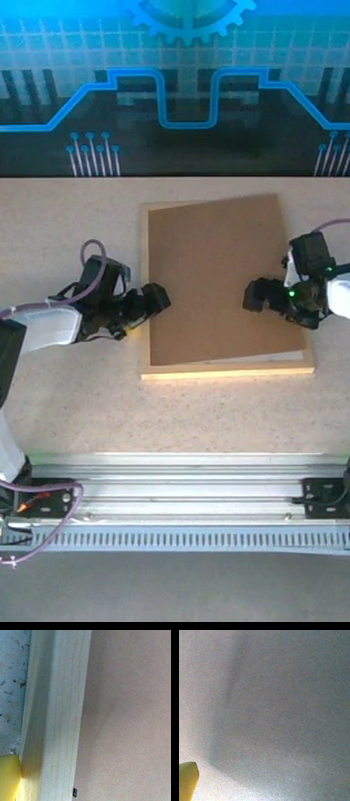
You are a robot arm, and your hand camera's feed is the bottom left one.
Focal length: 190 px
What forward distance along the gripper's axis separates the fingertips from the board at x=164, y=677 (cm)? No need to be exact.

7

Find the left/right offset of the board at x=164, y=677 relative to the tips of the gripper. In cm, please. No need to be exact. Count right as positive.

5

